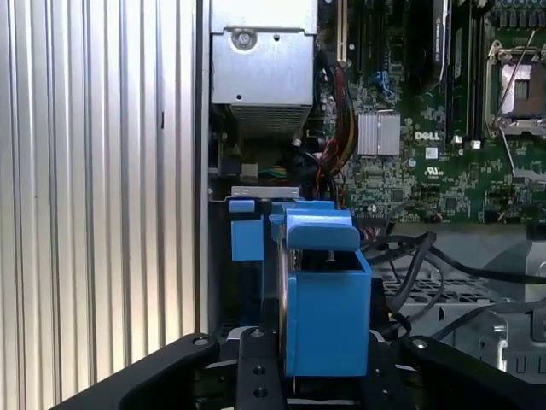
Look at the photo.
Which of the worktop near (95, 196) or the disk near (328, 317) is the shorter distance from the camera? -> The disk.
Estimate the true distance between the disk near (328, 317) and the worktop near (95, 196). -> 13.1 inches.
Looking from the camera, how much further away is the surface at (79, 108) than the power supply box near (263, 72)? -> 5.8 inches.
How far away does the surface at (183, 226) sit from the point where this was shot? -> 14.2 inches.
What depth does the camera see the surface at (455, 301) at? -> 11.3 inches.
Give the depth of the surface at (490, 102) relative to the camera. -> 14.0 inches.
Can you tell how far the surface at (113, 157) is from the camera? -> 14.0 inches.
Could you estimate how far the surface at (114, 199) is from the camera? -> 14.0 inches.
